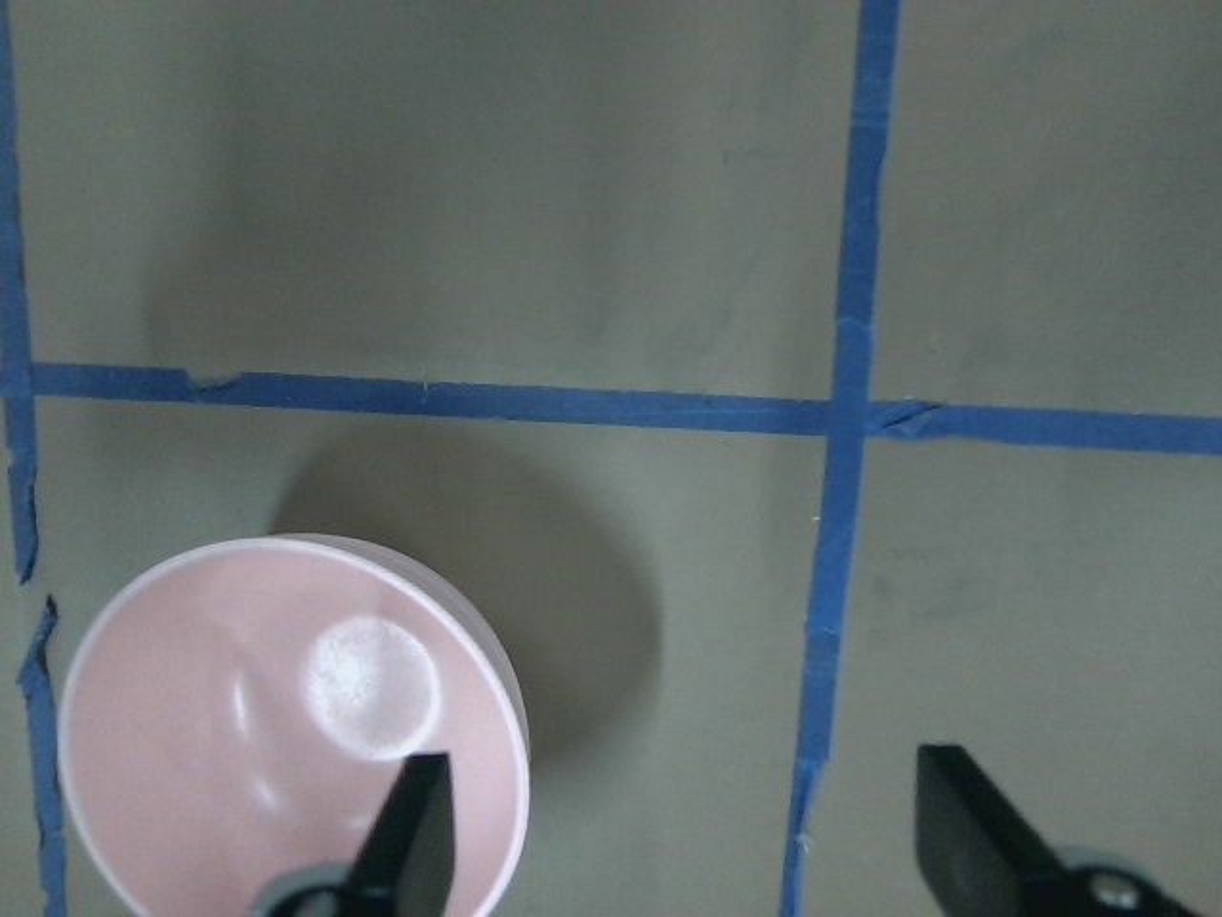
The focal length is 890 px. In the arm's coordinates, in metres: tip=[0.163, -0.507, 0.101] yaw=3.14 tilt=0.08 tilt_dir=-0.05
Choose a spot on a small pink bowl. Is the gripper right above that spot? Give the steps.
Small pink bowl: at (252, 692)
Spot straight below the gripper: (687, 622)
Gap right in the picture ≈ -0.132 m
Gap up in the picture ≈ -0.020 m
Picture right, in the arm's axes = (cos(yaw), sin(yaw)) = (cos(3.14), sin(3.14)) = (-1.000, 0.002)
Picture up, in the arm's axes = (-sin(yaw), cos(yaw)) = (-0.002, -1.000)
Move = gap right × picture right + gap up × picture up = -0.132 × (-1.000, 0.002) + (-0.020) × (-0.002, -1.000) = (0.132, 0.020) m
Target = tip + move = (0.163, -0.507) + (0.132, 0.020) = (0.295, -0.487) m
Distance to move = √(0.132² + 0.020²) = 0.134 m
Lined up (within 0.02 m)? 0.134 ≥ 0.02, so no
